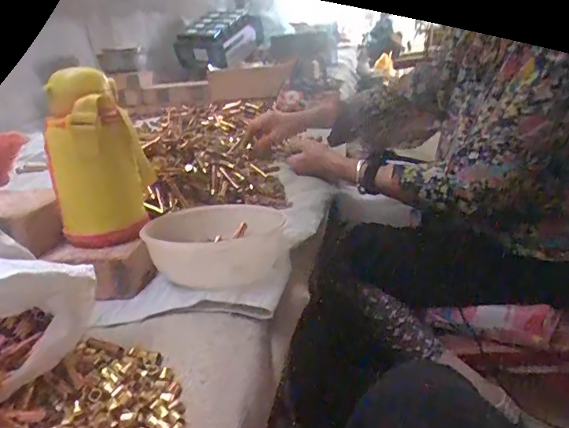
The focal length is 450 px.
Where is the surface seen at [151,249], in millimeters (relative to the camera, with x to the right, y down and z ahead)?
(-134, 35, 453)

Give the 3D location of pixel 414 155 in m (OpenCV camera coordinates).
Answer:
(0.314, -0.141, 1.083)

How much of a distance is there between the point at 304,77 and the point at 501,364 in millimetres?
781

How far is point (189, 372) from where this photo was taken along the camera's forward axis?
0.373 metres

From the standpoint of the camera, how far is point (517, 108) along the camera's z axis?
23.57 inches

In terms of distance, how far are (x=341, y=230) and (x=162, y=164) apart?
450 millimetres

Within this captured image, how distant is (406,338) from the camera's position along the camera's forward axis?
817 millimetres

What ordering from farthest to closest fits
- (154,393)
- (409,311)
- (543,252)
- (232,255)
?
(409,311) → (543,252) → (232,255) → (154,393)

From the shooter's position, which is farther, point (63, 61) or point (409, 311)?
point (63, 61)

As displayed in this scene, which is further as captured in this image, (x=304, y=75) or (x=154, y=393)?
(x=304, y=75)

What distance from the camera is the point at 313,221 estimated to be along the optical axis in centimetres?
68.5

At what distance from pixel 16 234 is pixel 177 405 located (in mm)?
265

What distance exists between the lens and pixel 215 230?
0.544m

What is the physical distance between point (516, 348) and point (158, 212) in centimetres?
65.4

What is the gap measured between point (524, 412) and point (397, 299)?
315 mm

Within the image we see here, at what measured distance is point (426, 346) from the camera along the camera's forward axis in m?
0.826

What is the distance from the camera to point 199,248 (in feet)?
1.425

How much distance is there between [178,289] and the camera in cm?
45.5

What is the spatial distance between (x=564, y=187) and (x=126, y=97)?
1.105m

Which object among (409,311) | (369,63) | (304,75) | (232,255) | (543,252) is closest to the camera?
(232,255)

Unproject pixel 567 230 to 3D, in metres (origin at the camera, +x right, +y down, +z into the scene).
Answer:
(0.444, 0.025, 0.703)

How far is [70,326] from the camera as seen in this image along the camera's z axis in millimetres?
374

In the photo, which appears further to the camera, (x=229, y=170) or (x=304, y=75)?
(x=304, y=75)
